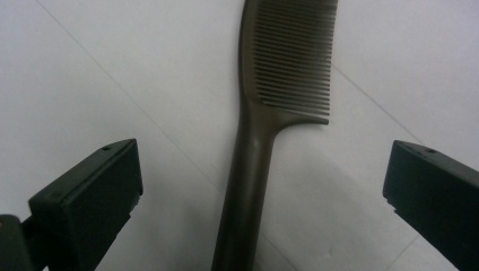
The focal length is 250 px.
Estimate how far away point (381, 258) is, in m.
0.12
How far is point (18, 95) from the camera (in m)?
0.14
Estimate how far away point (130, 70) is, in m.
0.14
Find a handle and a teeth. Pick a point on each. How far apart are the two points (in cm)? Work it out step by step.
Handle: at (236, 241), depth ≈ 11.2 cm
Teeth: at (293, 31), depth ≈ 13.2 cm
Gap across the image ≈ 10.9 cm
Depth gap = 13.2 - 11.2 = 2.0 cm
Distance = sqrt(gap across the image^2 + depth gap^2) = sqrt(10.9^2 + 2.0^2) = 11.1 cm
